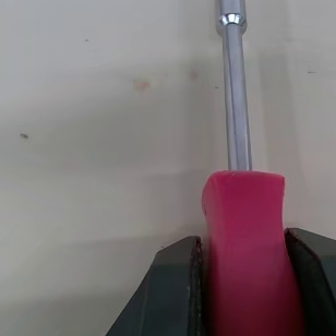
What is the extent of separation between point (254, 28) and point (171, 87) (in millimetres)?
34

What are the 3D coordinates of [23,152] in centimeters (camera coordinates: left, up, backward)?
(3.9, 0.4, -12.2)

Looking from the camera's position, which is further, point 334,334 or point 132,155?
point 132,155

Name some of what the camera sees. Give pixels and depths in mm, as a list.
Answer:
- pink handle (247,324): 75 mm

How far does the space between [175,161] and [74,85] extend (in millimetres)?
39

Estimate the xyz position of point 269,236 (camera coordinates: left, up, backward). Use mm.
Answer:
(-21, -14, -85)

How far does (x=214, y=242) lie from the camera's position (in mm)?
87

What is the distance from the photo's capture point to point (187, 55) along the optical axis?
0.431ft

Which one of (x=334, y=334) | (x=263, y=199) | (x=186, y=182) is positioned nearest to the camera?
(x=334, y=334)

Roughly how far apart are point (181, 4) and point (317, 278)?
9.9 centimetres

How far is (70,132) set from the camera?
0.123 m

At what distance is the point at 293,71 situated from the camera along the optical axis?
5.00 inches

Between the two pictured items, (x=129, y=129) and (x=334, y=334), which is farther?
(x=129, y=129)

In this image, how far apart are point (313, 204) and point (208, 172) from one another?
1.13 inches

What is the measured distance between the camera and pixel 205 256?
0.093 m

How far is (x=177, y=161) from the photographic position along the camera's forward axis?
4.59 inches

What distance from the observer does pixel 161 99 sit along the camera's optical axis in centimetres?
12.6

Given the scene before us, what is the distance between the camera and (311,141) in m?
0.117
